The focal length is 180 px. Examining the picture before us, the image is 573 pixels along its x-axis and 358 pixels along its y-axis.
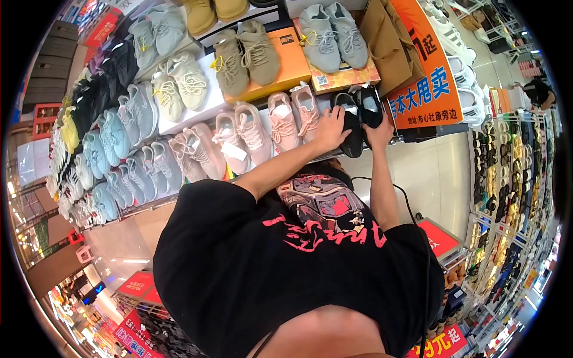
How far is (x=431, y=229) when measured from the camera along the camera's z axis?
1.15 metres

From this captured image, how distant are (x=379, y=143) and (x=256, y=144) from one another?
0.40 m

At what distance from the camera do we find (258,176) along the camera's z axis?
403 mm

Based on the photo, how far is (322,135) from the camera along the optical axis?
514mm

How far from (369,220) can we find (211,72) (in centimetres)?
62.4

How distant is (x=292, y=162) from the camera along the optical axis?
17.48 inches

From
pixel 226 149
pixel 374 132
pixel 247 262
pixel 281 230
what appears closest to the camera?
pixel 247 262

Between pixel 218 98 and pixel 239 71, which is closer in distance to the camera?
pixel 239 71

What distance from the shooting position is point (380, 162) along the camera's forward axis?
48.4 centimetres

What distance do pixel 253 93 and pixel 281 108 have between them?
11.7 centimetres

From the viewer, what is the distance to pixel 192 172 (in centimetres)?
64.2

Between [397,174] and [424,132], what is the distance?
117.9 cm

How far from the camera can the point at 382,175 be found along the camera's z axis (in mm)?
466

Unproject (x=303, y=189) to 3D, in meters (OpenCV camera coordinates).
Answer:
(0.036, 0.025, 0.409)

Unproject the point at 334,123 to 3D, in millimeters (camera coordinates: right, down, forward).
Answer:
(139, -163, 515)

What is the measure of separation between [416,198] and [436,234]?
16.76 inches

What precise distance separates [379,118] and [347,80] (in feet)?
0.53

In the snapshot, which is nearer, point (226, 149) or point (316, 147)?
point (316, 147)

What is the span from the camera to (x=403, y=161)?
1.41m

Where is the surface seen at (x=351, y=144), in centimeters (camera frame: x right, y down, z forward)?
(21.3, -11.7, 58.5)

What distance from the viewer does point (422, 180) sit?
1.40m

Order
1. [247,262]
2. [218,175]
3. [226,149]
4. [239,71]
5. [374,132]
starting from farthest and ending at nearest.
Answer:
1. [218,175]
2. [226,149]
3. [374,132]
4. [239,71]
5. [247,262]
